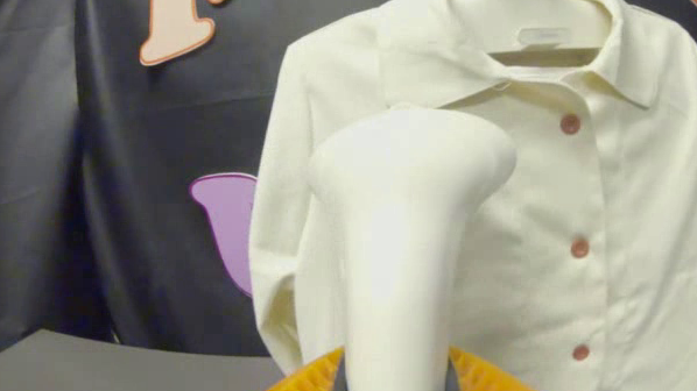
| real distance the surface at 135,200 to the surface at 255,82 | 13.8 inches |
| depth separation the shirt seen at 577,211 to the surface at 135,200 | 17.4 inches |
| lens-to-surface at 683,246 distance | 8.7 inches |
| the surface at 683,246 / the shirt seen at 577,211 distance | 4.9 inches |
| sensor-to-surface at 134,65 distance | 24.1 inches |
